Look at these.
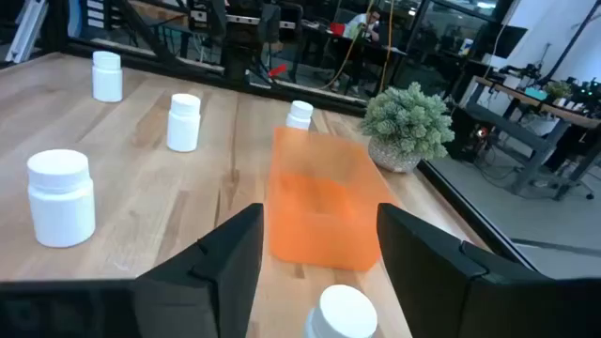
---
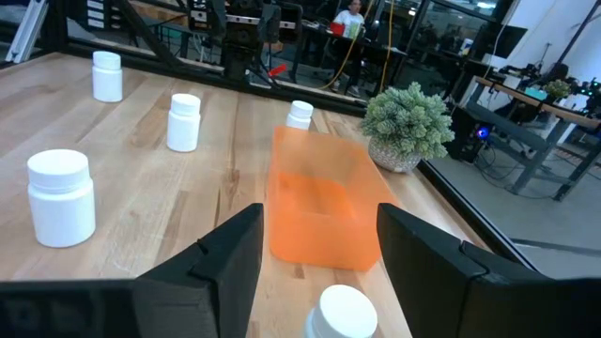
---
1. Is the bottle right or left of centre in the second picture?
Left.
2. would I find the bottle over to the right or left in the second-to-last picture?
Left.
